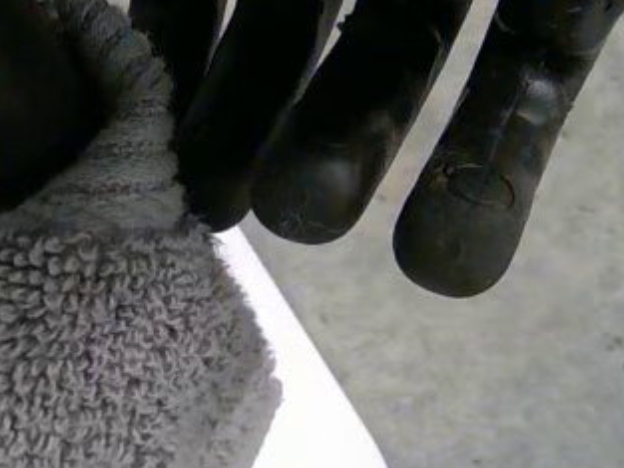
**is the camera less than 100 cm away from the spot at pixel (517,427)**
Yes.

**Tell me how far into the scene the spot at pixel (539,459) sits, measured from the camera. In centimeters, please.**
67.4 cm.

**Checking: how far is the spot at pixel (515,335) from my camera right now? In centimeters, please.**
65.1 cm.

**How far from the camera would you say the spot at pixel (389,287) is? In centimeters, please.**
65.5 cm.

**From this vantage point, how far off is the spot at pixel (399,441)? In centimeters, please.**
68.5 cm.

**Guess how far the spot at pixel (521,281) is from the lens. In centimeters, please.**
64.0 cm.

**Say the depth of the spot at pixel (399,277). In centimeters, please.**
65.2 cm.

